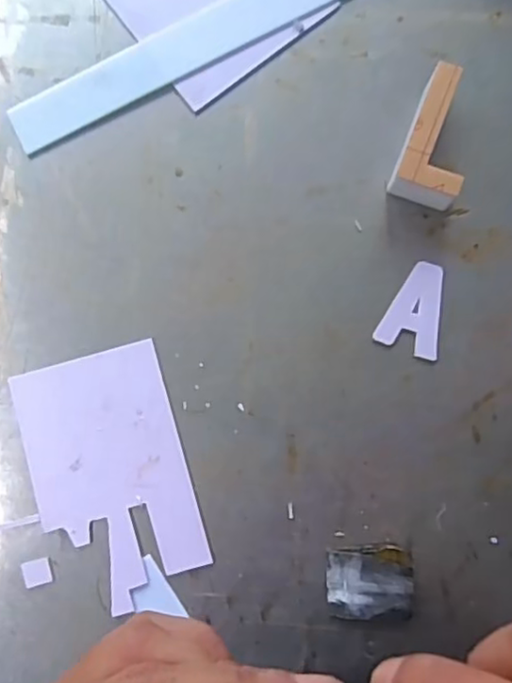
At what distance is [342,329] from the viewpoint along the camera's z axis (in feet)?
1.946

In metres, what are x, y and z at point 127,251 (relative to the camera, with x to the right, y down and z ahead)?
(-0.121, -0.085, 0.596)

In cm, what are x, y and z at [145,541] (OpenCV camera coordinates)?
(-10.0, 18.1, 56.3)

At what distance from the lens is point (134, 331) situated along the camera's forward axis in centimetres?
59.0

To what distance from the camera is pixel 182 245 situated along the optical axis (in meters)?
0.599

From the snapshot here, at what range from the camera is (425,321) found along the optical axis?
59.1 cm

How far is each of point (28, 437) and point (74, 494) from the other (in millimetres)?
69

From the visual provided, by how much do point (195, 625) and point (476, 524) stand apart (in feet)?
1.442

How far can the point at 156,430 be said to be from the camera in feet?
1.888

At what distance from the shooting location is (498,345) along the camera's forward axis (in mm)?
588

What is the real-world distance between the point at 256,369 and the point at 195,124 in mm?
243

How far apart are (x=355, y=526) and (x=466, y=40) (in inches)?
18.38

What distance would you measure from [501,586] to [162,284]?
1.310 ft

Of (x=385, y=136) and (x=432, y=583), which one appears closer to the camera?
(x=432, y=583)

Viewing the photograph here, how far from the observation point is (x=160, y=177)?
0.611 m

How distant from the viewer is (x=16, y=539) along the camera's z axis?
56.5 cm

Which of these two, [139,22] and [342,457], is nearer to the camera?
[342,457]

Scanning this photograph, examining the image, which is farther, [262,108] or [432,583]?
[262,108]

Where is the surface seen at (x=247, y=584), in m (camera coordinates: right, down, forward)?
(-0.008, 0.216, 0.559)

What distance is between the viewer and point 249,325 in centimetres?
59.2

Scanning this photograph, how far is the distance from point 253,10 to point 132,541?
20.17 inches
